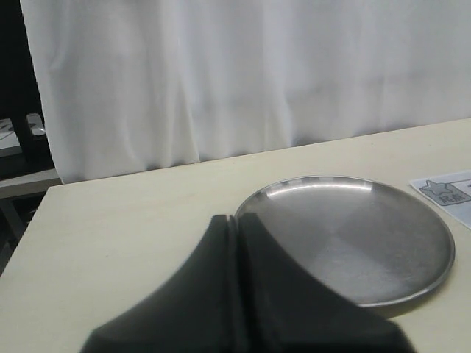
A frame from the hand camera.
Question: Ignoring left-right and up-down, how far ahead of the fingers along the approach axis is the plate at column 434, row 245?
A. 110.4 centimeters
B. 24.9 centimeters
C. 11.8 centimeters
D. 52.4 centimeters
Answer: B

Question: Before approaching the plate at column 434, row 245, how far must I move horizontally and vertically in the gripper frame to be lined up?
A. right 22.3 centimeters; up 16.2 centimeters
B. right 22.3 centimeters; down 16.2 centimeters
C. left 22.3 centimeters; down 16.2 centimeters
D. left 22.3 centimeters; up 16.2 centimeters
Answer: B

